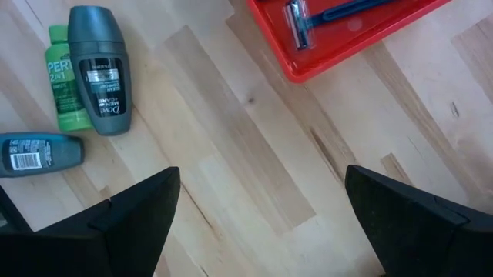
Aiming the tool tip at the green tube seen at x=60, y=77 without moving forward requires 180 mm to the left and 29 mm up.
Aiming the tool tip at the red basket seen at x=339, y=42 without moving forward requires 69 mm to the right and 58 mm up.
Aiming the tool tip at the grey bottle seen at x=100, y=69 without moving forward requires 134 mm to the left and 37 mm up.
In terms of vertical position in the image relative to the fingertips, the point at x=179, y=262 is further down.
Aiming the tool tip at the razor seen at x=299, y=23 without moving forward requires 32 mm to the right and 73 mm up.
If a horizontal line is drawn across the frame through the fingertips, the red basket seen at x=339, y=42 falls above it.
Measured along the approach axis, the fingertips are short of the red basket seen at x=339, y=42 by 134 mm.
